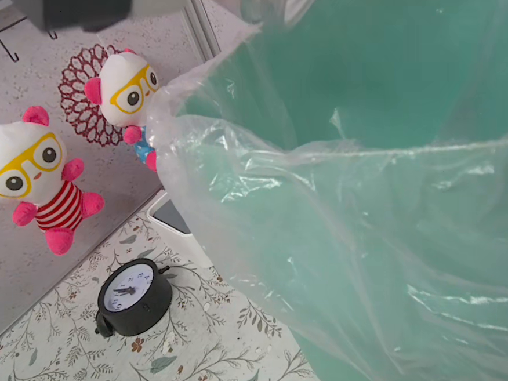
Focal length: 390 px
The black alarm clock width? 9.6 centimetres
